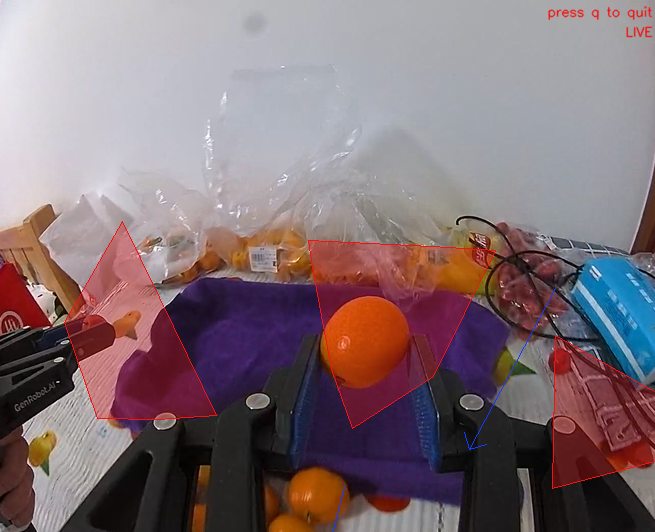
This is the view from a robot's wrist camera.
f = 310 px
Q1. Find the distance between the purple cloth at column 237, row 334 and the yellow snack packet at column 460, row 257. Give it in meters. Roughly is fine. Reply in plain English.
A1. It comes to 0.30 m.

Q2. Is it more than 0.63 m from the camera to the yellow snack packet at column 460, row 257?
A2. no

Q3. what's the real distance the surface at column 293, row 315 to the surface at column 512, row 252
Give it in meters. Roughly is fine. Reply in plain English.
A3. Approximately 0.30 m.

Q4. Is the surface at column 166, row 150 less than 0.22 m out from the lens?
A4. no

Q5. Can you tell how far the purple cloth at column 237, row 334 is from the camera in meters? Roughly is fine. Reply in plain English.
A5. The depth is 0.36 m.

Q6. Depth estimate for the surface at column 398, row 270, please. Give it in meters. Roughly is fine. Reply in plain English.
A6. 0.36 m, roughly.

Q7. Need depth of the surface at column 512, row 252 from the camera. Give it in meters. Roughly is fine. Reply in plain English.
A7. Estimated at 0.37 m.

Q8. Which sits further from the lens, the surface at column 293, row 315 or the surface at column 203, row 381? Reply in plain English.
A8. The surface at column 293, row 315 is deeper.

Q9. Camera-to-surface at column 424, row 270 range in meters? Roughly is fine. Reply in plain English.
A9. Around 0.36 m.

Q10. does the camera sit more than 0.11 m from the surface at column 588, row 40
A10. yes

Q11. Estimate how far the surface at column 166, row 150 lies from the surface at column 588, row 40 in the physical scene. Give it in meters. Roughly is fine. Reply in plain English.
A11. Roughly 0.74 m in a straight line.

